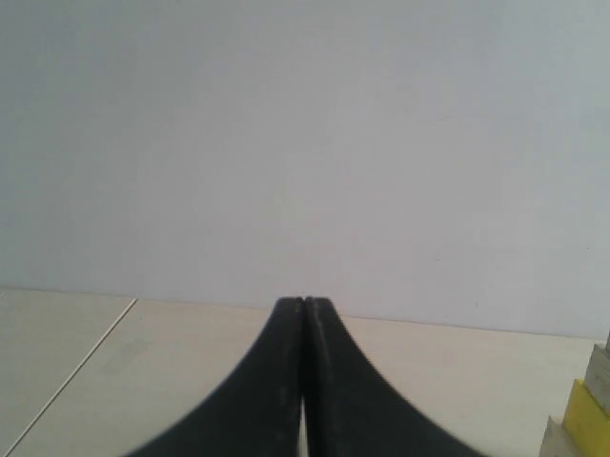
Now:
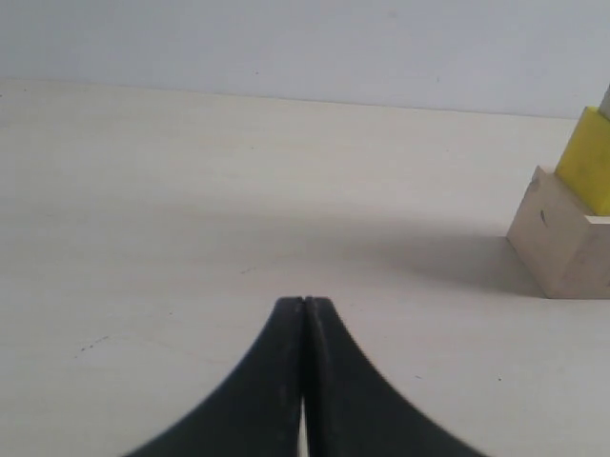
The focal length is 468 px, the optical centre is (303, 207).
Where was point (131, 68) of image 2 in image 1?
[233, 294]
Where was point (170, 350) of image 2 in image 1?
out of view
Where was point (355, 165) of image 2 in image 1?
[407, 389]
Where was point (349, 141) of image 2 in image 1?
[402, 363]
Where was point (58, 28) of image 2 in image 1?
[186, 268]
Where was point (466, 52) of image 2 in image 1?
[497, 286]
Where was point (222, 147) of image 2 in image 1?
hidden
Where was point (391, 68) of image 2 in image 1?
[435, 296]
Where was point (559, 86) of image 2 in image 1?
[584, 312]
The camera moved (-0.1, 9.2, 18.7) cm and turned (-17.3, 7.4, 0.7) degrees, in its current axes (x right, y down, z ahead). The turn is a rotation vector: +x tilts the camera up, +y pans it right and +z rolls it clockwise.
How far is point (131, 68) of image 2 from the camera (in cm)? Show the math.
Match in image 1: (233, 294)
Lens distortion: small
Without the rotation = (233, 294) rotated by (17.3, -7.4, -0.7) degrees = (170, 153)
Shift in y = 153 - 68 = 85 px
Pixels from centre = 153 - 207 = -54 px
Depth = (focal length * move down - pixels from centre * move ahead) / shift = (468 * 9.2 - (-54) * 18.7) / 85 = (4305.6 - (-1009.8)) / 85 = 5315.4 / 85 = 62.5 cm
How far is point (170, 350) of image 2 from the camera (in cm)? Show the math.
Match in image 1: out of view, so can't triangulate
Depth by eye ≈ 30.9 cm
